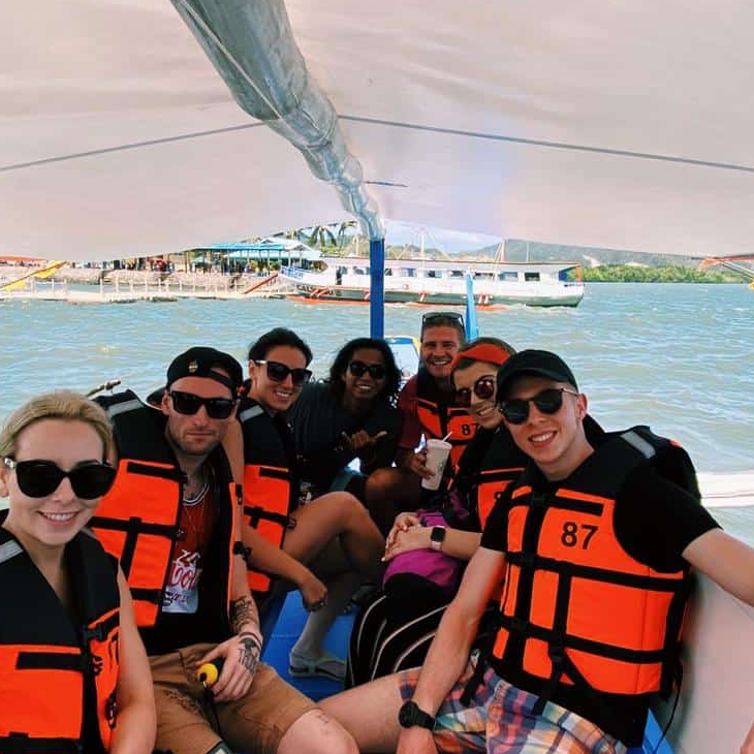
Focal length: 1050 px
Prompt: Tell me how far into the scene the black sunglasses near x=52, y=475 sits, measured from the camera. Use a full sentence.
Response: From the lens, the black sunglasses near x=52, y=475 is about 4.5 feet away.

Prompt: How long is the black sunglasses near x=52, y=475, measured along its longest visible side? Use a full sentence.
Response: Physically, the black sunglasses near x=52, y=475 is about 0.5 feet in length.

